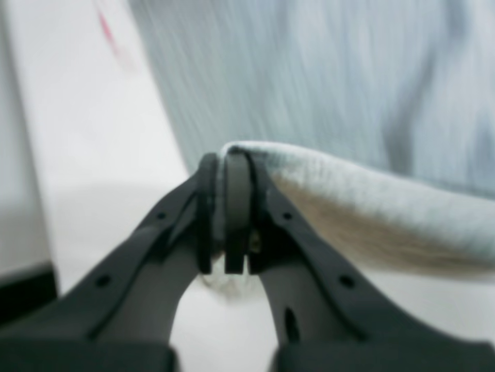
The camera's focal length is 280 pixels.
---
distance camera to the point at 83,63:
36.5 centimeters
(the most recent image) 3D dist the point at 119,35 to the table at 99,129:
12.1 centimeters
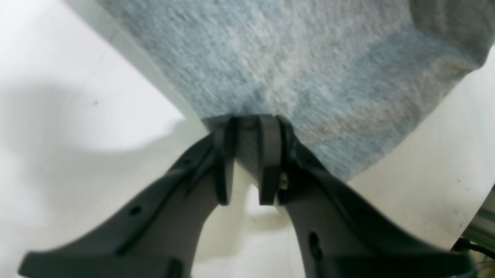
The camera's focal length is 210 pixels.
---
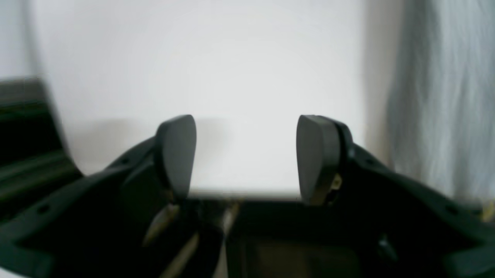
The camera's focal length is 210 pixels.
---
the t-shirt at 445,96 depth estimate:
14.7 centimeters
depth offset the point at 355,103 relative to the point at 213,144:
-4.2 centimeters
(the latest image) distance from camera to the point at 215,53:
18.9 centimeters
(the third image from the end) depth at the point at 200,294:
30.2 centimeters
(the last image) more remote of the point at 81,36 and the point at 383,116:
the point at 81,36
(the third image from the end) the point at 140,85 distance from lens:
33.6 centimeters
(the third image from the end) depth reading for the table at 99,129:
35.8 centimeters
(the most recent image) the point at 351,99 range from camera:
16.5 centimeters
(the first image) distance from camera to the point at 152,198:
32.8 centimeters
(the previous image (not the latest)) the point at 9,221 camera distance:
10.6 centimeters
